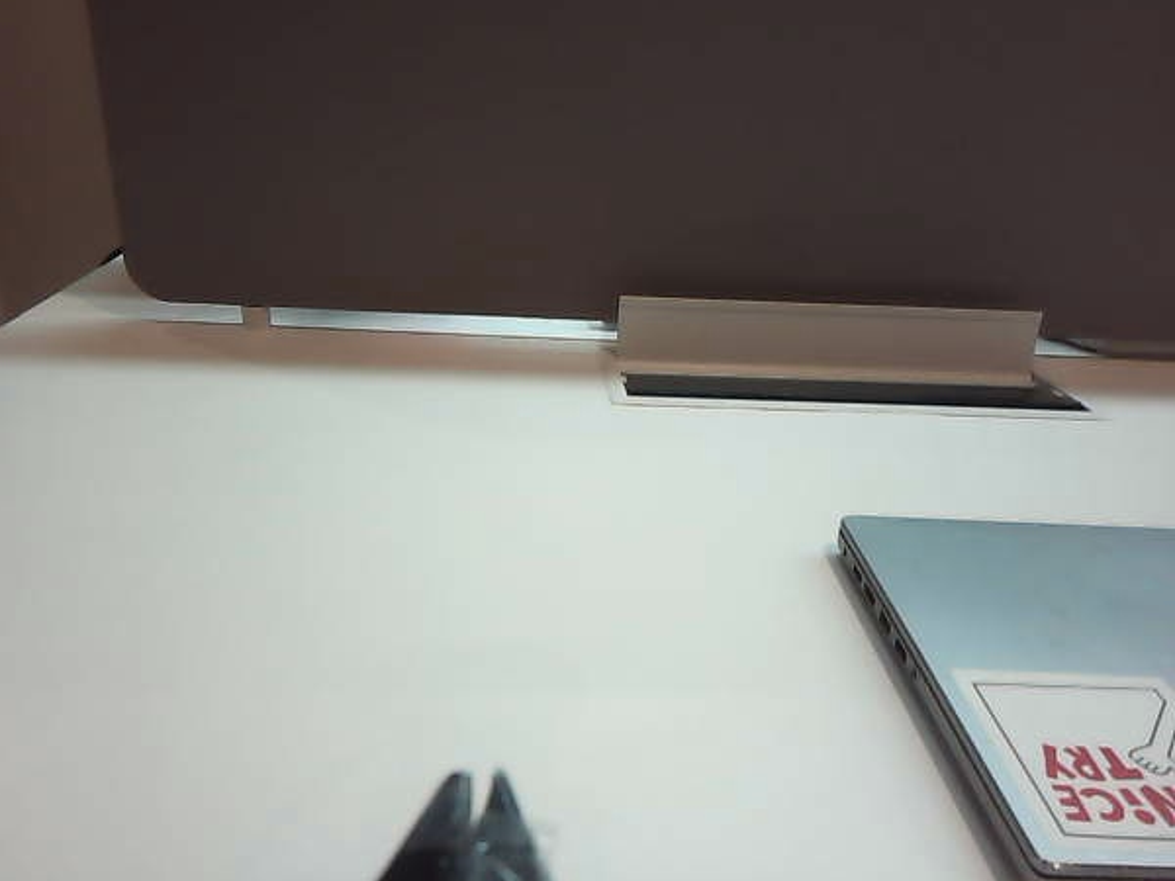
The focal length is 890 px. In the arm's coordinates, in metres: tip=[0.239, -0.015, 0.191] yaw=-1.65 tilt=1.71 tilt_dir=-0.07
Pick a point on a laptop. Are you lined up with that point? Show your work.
Laptop: at (1029, 633)
Where the gripper would land if lowered straight down: below the image
Error right in the image ≈ 0.216 m
Error up in the image ≈ 0.266 m
Image right, in the arm's axes = (cos(yaw), sin(yaw)) = (cos(-1.65), sin(-1.65)) = (-0.079, -0.997)
Image up, in the arm's axes = (-sin(yaw), cos(yaw)) = (0.997, -0.079)
Move = error right × image right + error up × image up = 0.216 × (-0.079, -0.997) + 0.266 × (0.997, -0.079) = (0.248, -0.236) m
Goal = tip + move = (0.239, -0.015) + (0.248, -0.236) = (0.487, -0.251) m
Distance to move = √(0.248² + (-0.236)²) = 0.342 m
Lined up (within 0.02 m)? 0.342 ≥ 0.02, so no
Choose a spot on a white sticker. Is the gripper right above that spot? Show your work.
White sticker: at (1085, 742)
Where the gripper would land if lowered straight down: below the image
Error right in the image ≈ 0.206 m
Error up in the image ≈ 0.198 m
Image right, in the arm's axes = (cos(yaw), sin(yaw)) = (cos(-1.65), sin(-1.65)) = (-0.079, -0.997)
Image up, in the arm's axes = (-sin(yaw), cos(yaw)) = (0.997, -0.079)
Move = error right × image right + error up × image up = 0.206 × (-0.079, -0.997) + 0.198 × (0.997, -0.079) = (0.181, -0.221) m
Goal = tip + move = (0.239, -0.015) + (0.181, -0.221) = (0.420, -0.236) m
Distance to move = √(0.181² + (-0.221)²) = 0.286 m
Lined up (within 0.02 m)? 0.286 ≥ 0.02, so no
